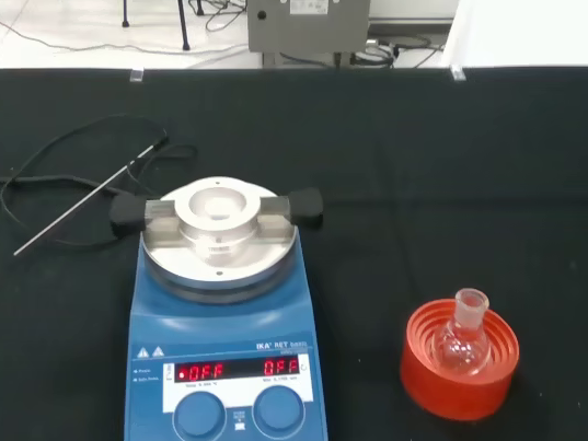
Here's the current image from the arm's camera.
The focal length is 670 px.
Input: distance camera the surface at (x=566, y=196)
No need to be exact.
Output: Its depth is about 82 cm.
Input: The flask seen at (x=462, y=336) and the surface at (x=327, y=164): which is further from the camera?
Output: The surface at (x=327, y=164) is the more distant one.
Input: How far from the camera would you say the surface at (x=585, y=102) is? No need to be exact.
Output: About 100 cm.
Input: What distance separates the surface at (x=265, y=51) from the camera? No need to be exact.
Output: 253 cm.
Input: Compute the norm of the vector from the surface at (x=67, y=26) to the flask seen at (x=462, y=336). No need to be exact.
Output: About 274 cm, straight-line.
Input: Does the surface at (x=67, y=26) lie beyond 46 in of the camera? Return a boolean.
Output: true
